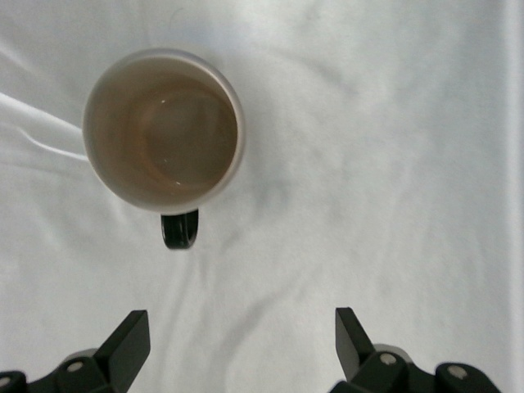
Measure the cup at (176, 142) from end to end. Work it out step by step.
True size ≈ 12.4 cm
Edges: (105, 72), (222, 188)
Apparent size = √((222 − 105)² + (188 − 72)²) = 165 px
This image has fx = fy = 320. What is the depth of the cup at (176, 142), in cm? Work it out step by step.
Depth = focal length × true size / apparent size = 320 × 12.4 / 165 = 24.0 cm
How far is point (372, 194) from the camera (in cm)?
28.0
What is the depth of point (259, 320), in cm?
28.9
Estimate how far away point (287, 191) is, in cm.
27.6
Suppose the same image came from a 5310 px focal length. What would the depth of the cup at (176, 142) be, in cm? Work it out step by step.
Depth = focal length × true size / apparent size = 5310 × 12.4 / 165 = 399.1 cm
